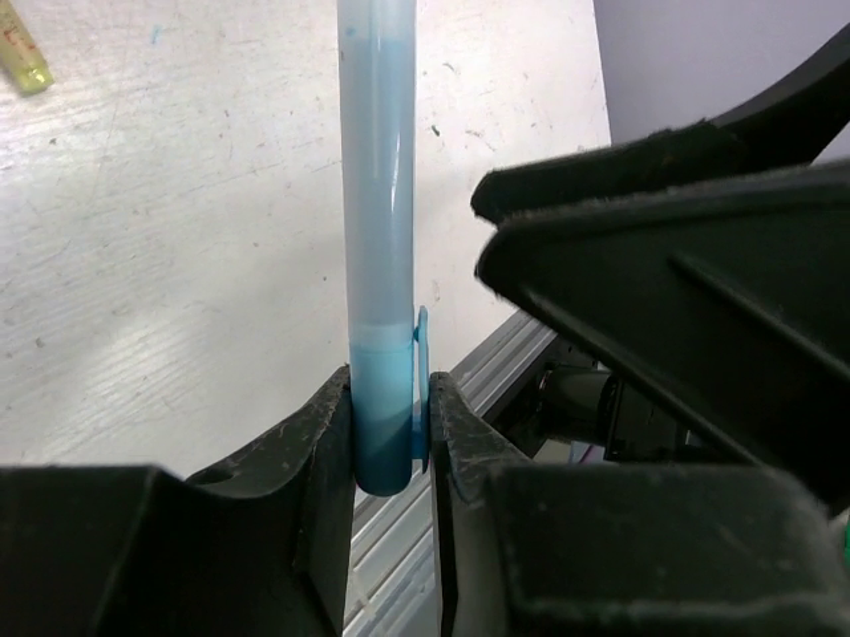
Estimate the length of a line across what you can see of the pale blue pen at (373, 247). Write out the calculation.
Real size ≈ 1.3 cm
Opposite edges: (345, 248), (412, 247)
Size in pixels = √((412 - 345)² + (248 - 247)²) = 67 px
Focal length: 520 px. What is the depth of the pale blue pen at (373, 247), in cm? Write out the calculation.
Distance from the camera = focal length · real size / size in pixels = 520 · 1.3 / 67 = 10.1 cm
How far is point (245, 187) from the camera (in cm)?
23.9
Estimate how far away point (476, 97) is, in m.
0.361
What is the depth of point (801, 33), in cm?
45.1
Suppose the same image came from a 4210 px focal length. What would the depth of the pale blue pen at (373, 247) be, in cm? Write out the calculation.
Distance from the camera = focal length · real size / size in pixels = 4210 · 1.3 / 67 = 81.7 cm
